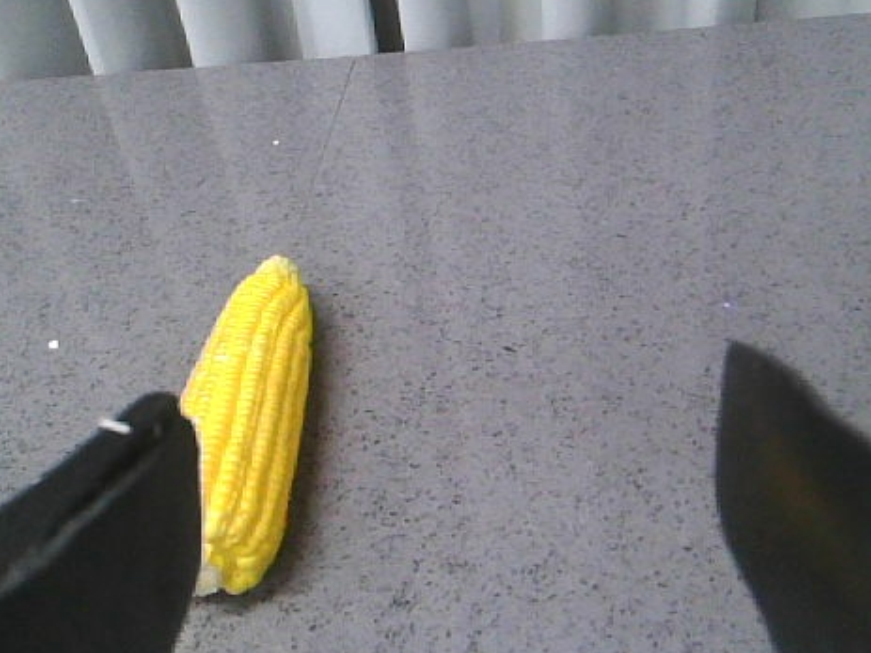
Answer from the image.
the corn at column 245, row 394 left-right relation to gripper: left
jaw tips to the corn at column 245, row 394 forward along the gripper's pointing direction (inches): 8.4
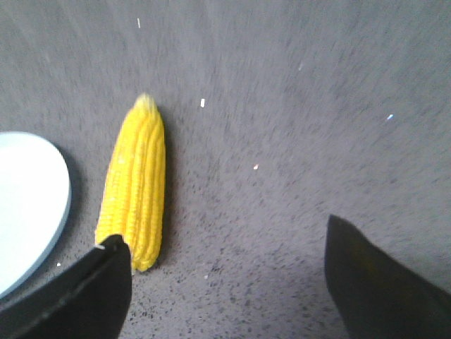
the plate at column 35, row 183 left-right relation to gripper: left
jaw tips to the corn at column 134, row 193 forward along the gripper's pointing direction (inches): 6.0
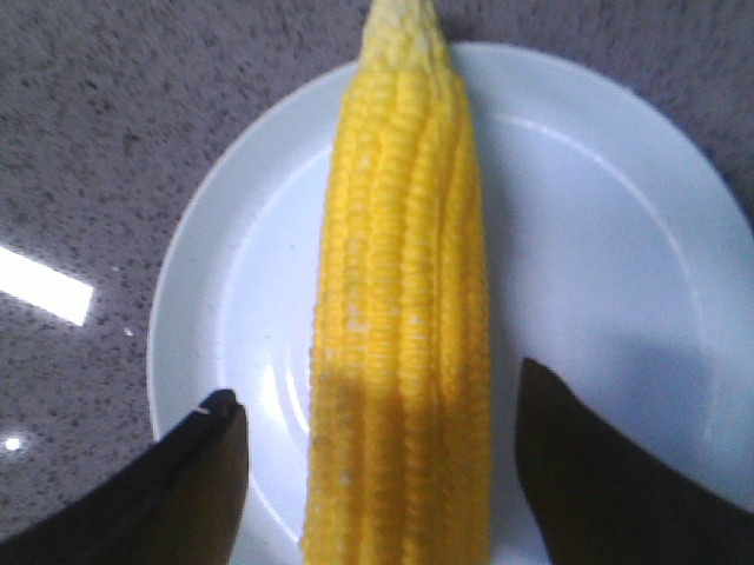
the plate at column 621, row 246 left-right relation to gripper: right
jaw tips to the corn at column 398, row 447 forward along the gripper's pointing direction (inches): 0.4
